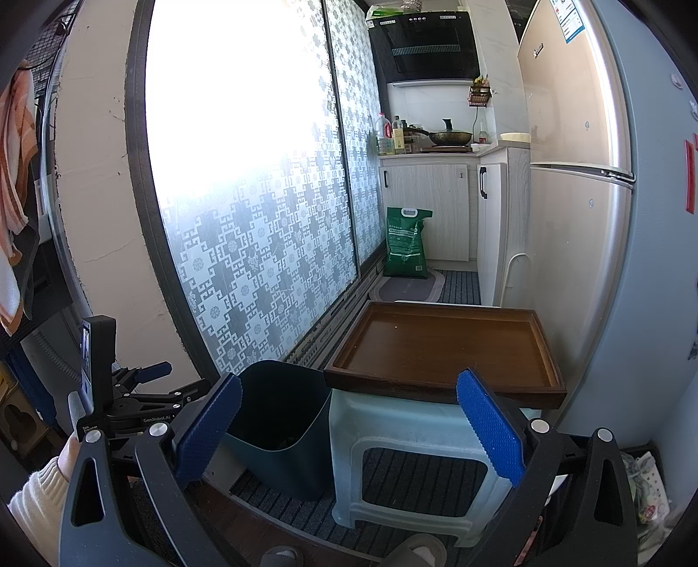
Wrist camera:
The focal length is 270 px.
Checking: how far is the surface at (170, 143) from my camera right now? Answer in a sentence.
The camera is separated from the surface at (170, 143) by 37.8 centimeters.
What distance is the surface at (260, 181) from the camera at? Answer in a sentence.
The estimated depth of the surface at (260, 181) from the camera is 64.8 centimeters.
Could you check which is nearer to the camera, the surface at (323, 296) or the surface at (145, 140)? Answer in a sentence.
Between the surface at (323, 296) and the surface at (145, 140), the one closer to the camera is the surface at (145, 140).
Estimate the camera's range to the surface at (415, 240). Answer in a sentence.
Judging by eye, the surface at (415, 240) is 151.0 centimeters from the camera.
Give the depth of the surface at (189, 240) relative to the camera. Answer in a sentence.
The camera sees the surface at (189, 240) at a depth of 47.1 centimeters.
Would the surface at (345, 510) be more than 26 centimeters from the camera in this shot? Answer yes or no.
Yes.
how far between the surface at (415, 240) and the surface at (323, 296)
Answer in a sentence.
Going straight from the surface at (415, 240) to the surface at (323, 296) covers 74.9 centimeters.
